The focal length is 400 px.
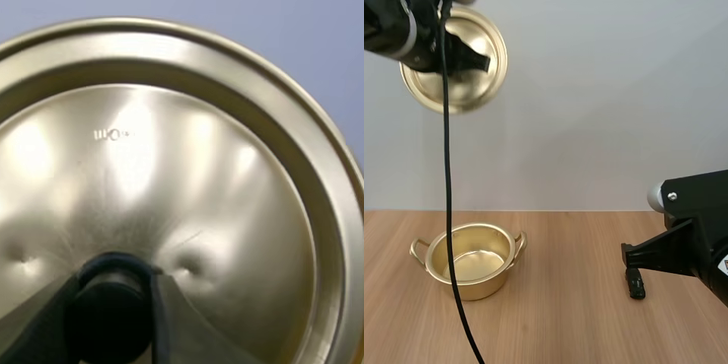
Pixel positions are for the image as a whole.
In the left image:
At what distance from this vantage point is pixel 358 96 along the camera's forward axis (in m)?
0.26

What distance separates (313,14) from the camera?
9.31 inches

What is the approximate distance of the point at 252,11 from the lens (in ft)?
0.76

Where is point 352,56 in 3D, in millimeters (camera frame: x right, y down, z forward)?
(103, -76, 247)

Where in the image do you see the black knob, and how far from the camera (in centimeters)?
(111, 320), 10.7 centimeters

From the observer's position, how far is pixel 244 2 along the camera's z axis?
0.23 metres

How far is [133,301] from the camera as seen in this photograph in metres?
0.11

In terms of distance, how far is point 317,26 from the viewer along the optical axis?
0.782 feet

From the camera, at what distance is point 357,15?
0.24 metres

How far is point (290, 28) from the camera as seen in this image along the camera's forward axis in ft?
0.78
